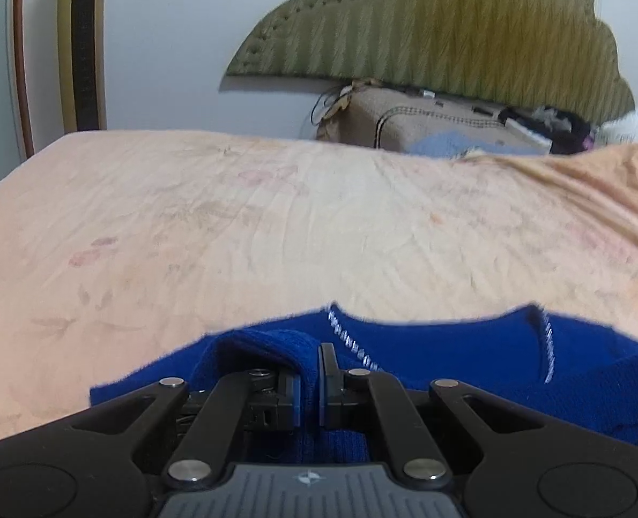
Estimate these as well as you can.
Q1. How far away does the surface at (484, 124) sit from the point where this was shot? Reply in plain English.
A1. The distance from the camera to the surface at (484, 124) comes out to 1.07 m.

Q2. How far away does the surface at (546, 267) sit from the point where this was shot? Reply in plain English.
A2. The distance from the camera to the surface at (546, 267) comes out to 0.38 m.

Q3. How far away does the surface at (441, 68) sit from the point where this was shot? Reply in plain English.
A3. The distance from the camera to the surface at (441, 68) comes out to 1.31 m.

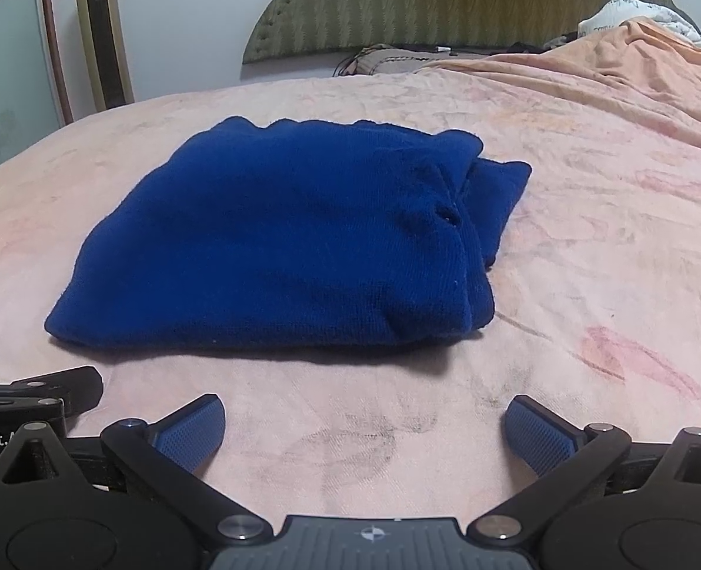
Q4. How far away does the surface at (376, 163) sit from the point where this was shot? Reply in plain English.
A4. The distance from the camera to the surface at (376, 163) comes out to 0.24 m.

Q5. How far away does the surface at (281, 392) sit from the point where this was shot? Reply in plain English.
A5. The distance from the camera to the surface at (281, 392) comes out to 0.16 m.

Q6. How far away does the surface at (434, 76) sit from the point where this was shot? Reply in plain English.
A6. The distance from the camera to the surface at (434, 76) comes out to 0.66 m.

